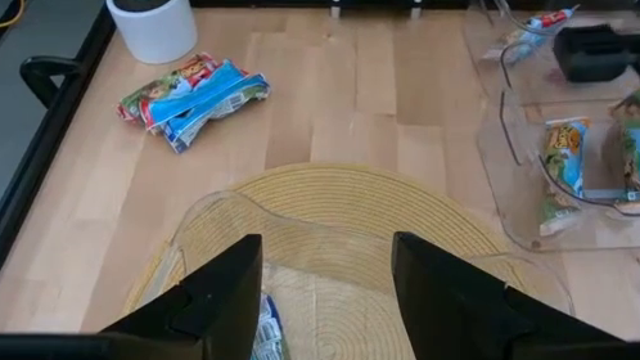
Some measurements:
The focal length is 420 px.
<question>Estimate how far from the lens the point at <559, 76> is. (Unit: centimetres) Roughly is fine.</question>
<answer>50 centimetres</answer>
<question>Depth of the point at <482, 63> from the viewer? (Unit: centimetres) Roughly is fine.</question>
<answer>52 centimetres</answer>
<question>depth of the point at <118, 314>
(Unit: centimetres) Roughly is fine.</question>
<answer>36 centimetres</answer>
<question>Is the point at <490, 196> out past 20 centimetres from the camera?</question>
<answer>yes</answer>
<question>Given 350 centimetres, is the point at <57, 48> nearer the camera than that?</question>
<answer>yes</answer>
